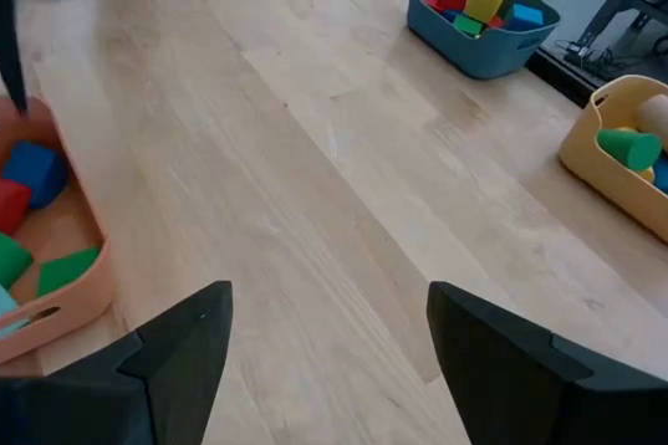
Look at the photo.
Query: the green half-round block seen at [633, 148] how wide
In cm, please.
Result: 2.6
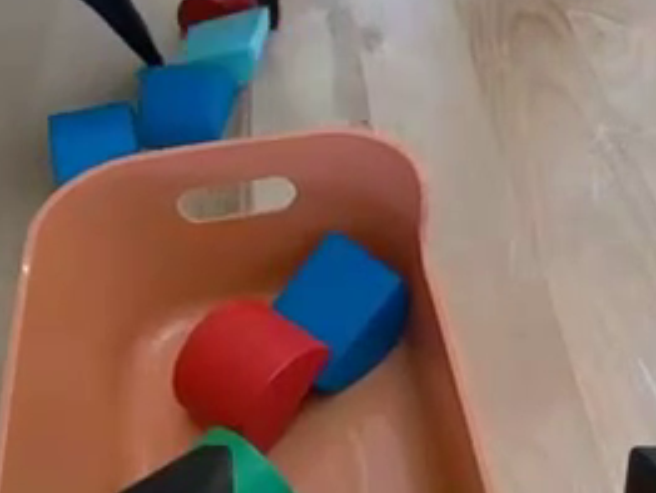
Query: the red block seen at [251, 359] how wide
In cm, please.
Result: 3.5
